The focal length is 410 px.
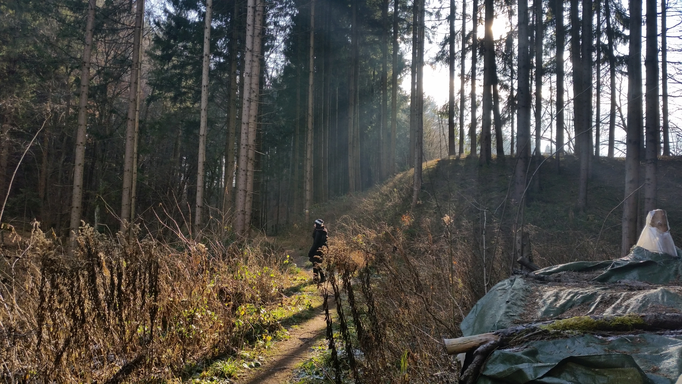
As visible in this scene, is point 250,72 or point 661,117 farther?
point 661,117

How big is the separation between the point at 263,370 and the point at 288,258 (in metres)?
4.11

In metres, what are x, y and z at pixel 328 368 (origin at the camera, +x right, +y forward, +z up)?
(-0.16, 4.95, -2.14)

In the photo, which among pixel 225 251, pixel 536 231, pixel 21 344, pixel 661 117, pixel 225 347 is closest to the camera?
pixel 21 344

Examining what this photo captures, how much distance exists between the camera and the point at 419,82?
656 inches

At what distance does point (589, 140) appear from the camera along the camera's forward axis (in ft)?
52.3

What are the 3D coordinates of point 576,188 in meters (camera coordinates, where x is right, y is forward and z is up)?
(10.06, 17.39, 0.17)

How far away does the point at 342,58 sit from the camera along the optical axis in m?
25.2

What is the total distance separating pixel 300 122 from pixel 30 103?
14.8 meters

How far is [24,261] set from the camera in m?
4.02

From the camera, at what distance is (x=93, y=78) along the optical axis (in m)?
16.4

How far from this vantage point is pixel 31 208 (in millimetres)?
17891

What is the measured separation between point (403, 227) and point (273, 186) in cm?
2326

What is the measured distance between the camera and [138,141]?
679 inches

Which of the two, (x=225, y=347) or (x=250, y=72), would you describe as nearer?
(x=225, y=347)

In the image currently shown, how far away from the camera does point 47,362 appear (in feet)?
11.7

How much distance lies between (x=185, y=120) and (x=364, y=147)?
52.8ft

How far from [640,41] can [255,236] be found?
41.1 ft

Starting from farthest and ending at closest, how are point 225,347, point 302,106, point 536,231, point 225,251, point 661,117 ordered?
point 302,106, point 661,117, point 536,231, point 225,251, point 225,347

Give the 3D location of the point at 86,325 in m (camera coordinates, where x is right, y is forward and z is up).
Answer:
(-2.42, 3.88, -1.27)

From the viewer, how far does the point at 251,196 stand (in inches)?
476

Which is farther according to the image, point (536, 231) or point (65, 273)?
point (536, 231)

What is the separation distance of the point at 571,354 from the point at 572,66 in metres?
18.8
